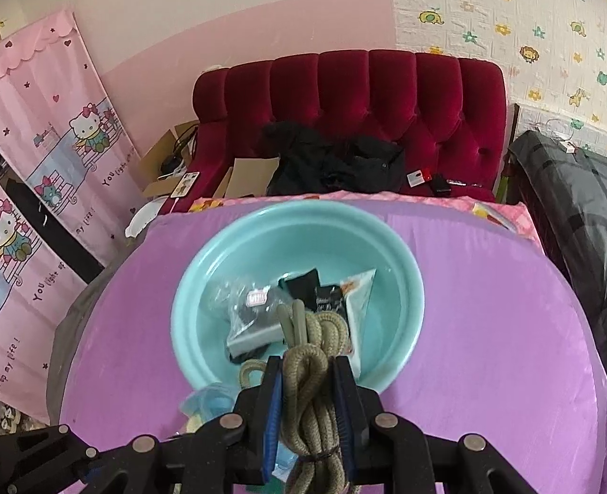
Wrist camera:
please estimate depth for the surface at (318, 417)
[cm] Around 10.4 centimetres
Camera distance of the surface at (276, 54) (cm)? Around 102.6 centimetres
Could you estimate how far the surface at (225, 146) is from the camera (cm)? Around 113.4 centimetres
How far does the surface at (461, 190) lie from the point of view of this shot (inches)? Around 40.1 inches
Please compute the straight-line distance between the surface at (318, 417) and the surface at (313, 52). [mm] Around 1247 millimetres
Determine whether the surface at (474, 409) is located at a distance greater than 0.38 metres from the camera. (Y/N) N
